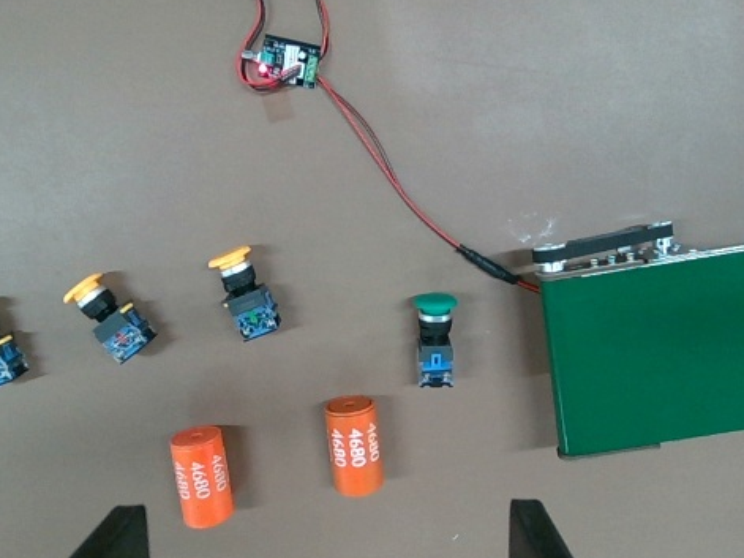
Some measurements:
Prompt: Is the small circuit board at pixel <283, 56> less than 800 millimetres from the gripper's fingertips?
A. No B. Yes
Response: B.

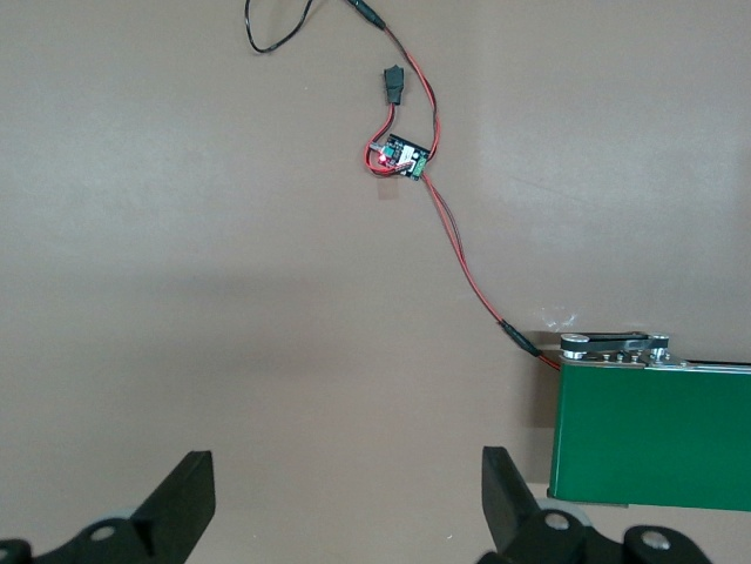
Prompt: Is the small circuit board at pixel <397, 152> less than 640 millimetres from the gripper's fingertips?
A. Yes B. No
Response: A.

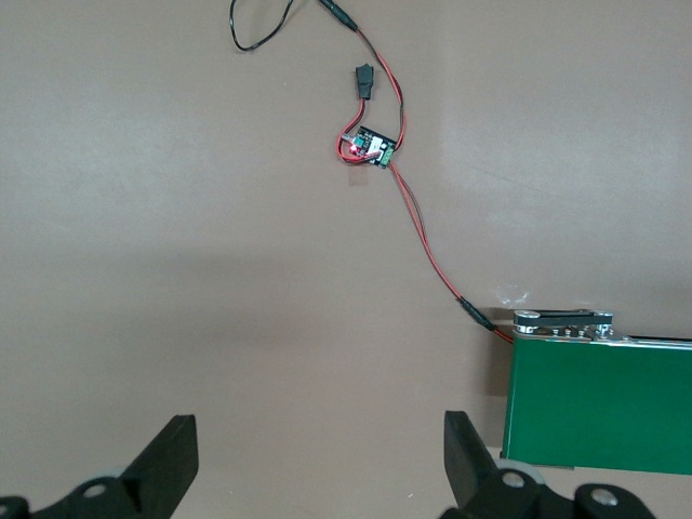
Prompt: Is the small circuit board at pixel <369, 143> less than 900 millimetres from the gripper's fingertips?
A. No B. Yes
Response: B.

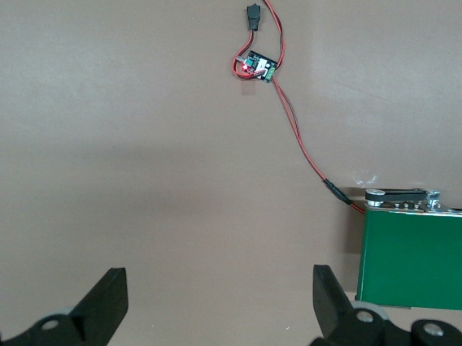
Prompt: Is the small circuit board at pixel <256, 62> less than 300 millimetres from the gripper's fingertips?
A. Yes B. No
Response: B.

